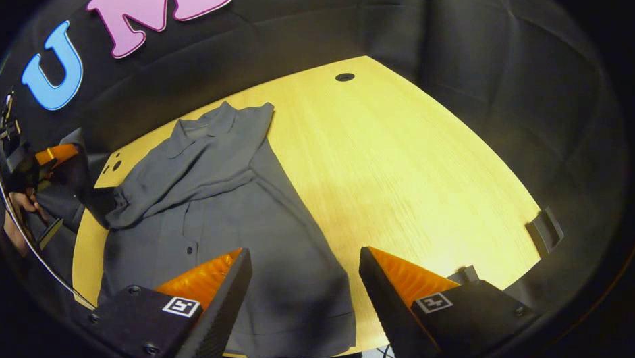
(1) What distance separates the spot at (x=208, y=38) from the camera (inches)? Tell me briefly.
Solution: Looks like 15.5 in.
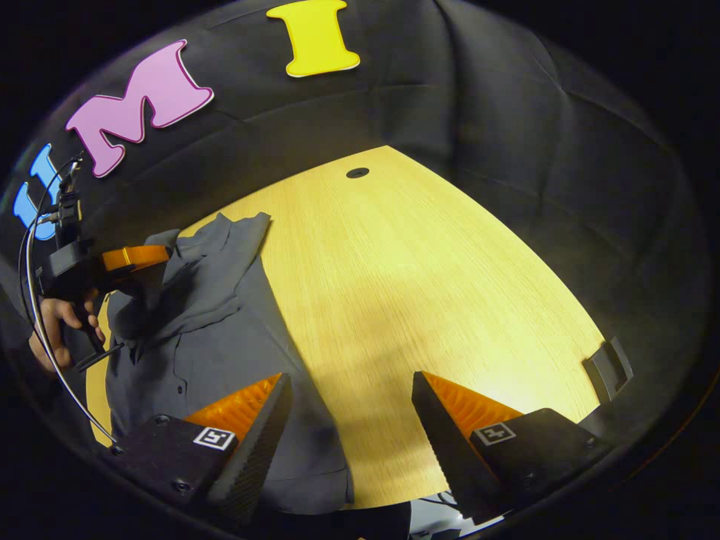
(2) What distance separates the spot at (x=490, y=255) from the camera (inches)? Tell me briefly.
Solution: Looks like 11.8 in.
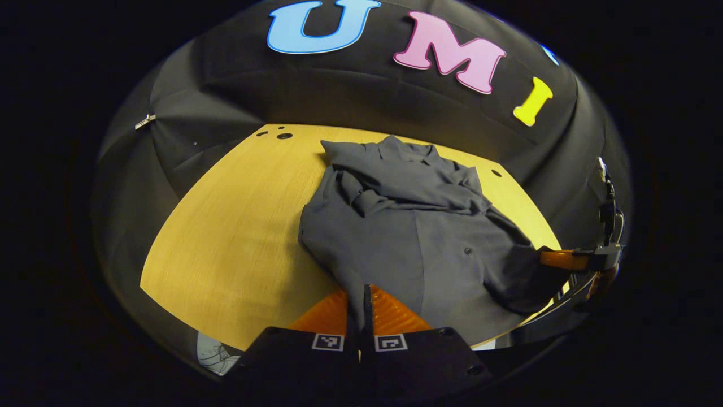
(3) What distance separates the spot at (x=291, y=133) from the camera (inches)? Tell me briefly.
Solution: Looks like 21.6 in.
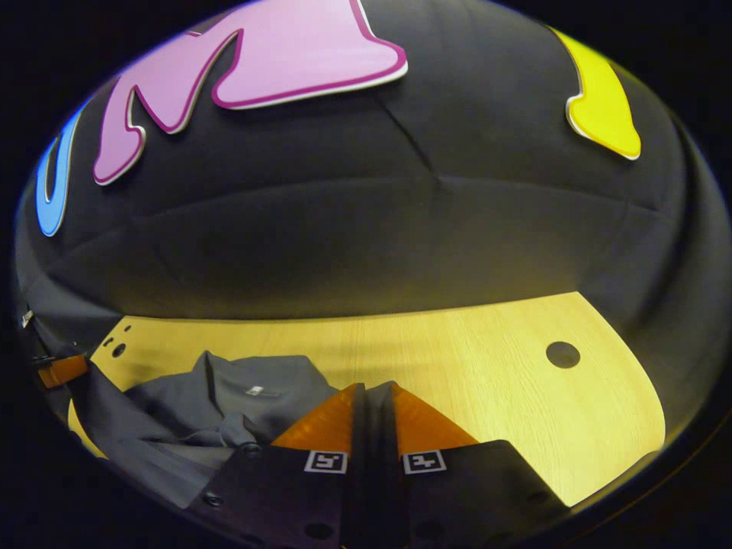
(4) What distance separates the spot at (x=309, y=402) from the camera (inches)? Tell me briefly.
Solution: Looks like 9.2 in.
